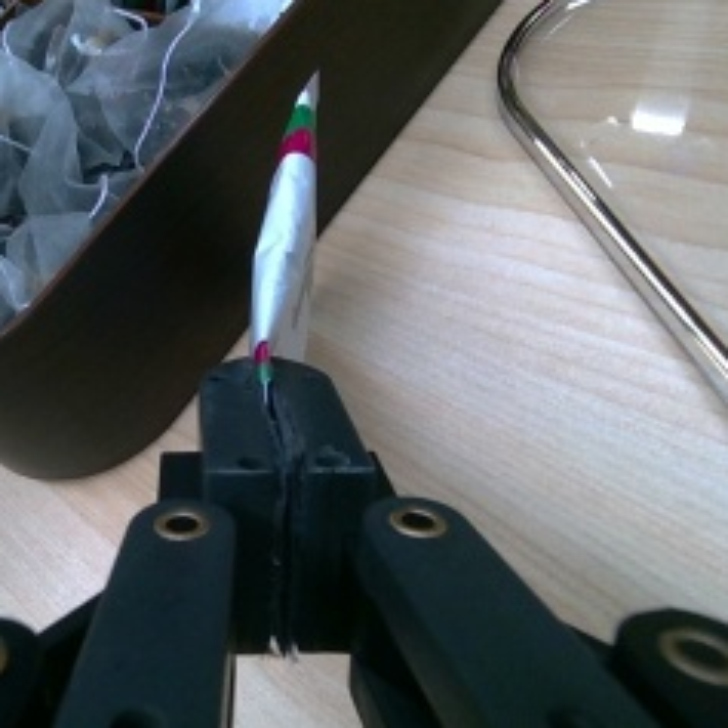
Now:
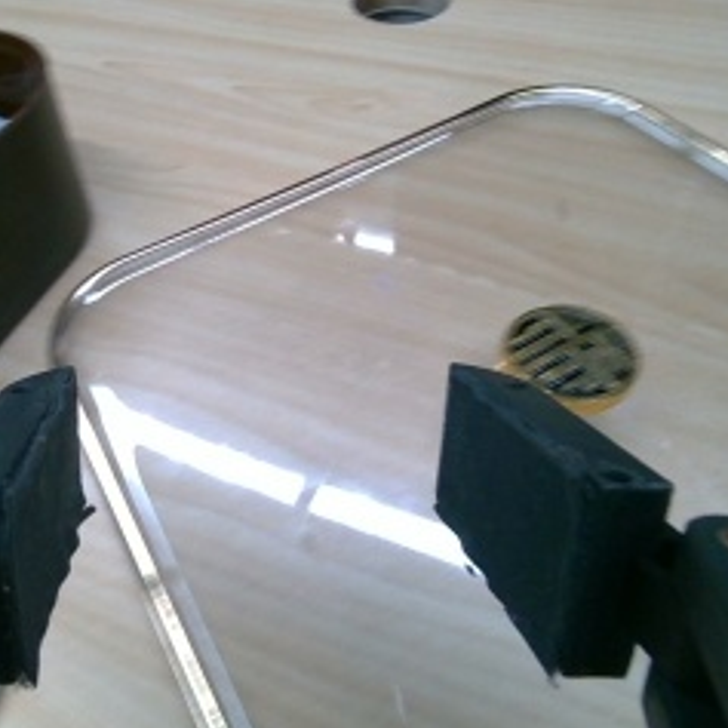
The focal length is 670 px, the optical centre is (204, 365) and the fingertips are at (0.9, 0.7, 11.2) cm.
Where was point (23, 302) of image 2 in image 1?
[450, 51]
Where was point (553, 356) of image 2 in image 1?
out of view
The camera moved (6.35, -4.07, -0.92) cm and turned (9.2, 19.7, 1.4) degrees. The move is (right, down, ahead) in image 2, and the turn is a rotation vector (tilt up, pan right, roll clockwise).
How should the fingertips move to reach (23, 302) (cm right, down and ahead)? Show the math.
Match in image 1: (450, 51)
Lens distortion: small
Corrected for the turn = (450, 51) rotated by (-9.2, -19.7, -1.4) degrees = (197, 186)
Parallax in x = 197 - 23 = 174 px
Pixels from centre = 197 - 204 = -7 px
Depth = (focal length * move right - pixels from centre * move ahead) / parallax = (670 * 6.35 - (-7) * (-0.92)) / 174 = (4254.5 - 6.44) / 174 = 4248.06 / 174 = 24.4 cm
Right of the camera = (x - centre x) * depth / focal length = (23 - 204) * 24.4 / 670 = -6.6 cm
Down from the camera = (y - centre y) * depth / focal length = (302 - 365) * 24.4 / 670 = -2.3 cm
Offset = (right, down, depth) - fingertips = (-6.6, -2.3, 24.4) - (0.9, 0.7, 11.2) = (-7.5, -3.0, 13.2) cm
Is that point where the fingertips would close? no
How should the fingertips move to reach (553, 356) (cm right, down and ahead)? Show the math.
Match in image 1: out of view, so can't triangulate
Estimated depth: about 17.6 cm
Right of the camera = (x - centre x) * depth / focal length = (553 - 204) * 17.6 / 670 = 9.2 cm
Down from the camera = (y - centre y) * depth / focal length = (356 - 365) * 17.6 / 670 = -0.2 cm
Offset = (right, down, depth) - fingertips = (9.2, -0.2, 17.6) - (0.9, 0.7, 11.2) = (8.3, -0.9, 6.4) cm
Is that point where the fingertips would close? no
